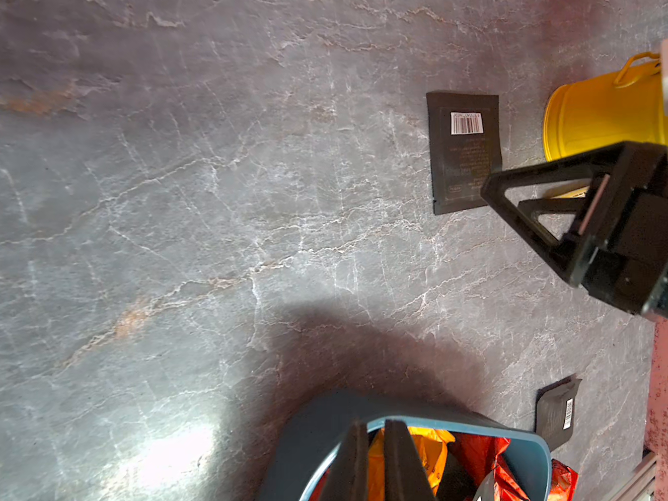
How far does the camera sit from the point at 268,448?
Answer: 0.227 metres
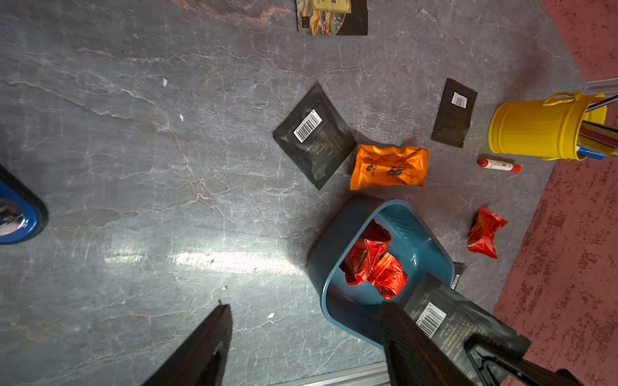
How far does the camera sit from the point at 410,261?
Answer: 0.403 metres
